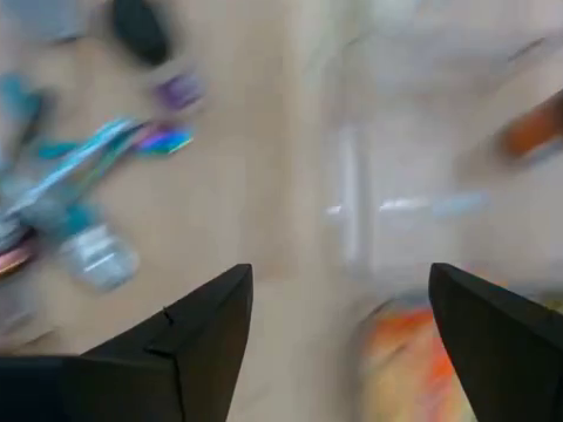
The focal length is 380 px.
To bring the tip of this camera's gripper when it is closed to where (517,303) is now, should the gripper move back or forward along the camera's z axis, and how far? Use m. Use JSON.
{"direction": "back", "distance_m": 0.034}

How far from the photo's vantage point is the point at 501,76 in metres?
0.34

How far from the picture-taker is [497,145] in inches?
13.28

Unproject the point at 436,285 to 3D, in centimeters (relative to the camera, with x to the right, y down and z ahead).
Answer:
(4.2, 2.0, 9.9)

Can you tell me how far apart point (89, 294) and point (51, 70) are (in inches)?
8.13

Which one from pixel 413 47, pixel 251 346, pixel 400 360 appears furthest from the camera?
pixel 413 47

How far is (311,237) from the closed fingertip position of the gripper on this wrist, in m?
0.22

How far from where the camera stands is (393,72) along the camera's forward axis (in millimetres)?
349

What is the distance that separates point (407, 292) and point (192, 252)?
0.19 m

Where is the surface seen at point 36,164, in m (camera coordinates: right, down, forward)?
(-0.214, -0.041, 0.343)

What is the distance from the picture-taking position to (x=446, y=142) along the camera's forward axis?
33.9cm

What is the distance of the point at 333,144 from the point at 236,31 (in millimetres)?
142

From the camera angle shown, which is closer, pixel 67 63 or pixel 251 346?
pixel 251 346

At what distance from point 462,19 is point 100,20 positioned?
1.127 ft

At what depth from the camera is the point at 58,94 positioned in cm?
35.3

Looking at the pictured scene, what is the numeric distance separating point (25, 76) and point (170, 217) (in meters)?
0.19

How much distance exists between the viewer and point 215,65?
1.160 feet

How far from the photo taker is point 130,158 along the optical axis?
1.129 feet

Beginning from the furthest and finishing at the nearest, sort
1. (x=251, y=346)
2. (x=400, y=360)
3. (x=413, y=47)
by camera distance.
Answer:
(x=413, y=47)
(x=251, y=346)
(x=400, y=360)

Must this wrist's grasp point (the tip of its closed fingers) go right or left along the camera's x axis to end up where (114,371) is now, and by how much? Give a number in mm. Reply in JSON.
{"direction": "left", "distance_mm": 36}

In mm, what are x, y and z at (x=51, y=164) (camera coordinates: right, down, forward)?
(-202, -41, 343)

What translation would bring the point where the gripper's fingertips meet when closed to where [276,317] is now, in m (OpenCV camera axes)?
(-0.021, 0.072, 0.215)

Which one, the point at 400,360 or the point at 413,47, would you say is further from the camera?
the point at 413,47

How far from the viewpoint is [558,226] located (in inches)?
12.84

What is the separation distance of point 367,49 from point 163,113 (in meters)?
0.20

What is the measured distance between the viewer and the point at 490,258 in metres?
0.33

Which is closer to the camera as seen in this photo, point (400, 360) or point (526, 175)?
point (400, 360)
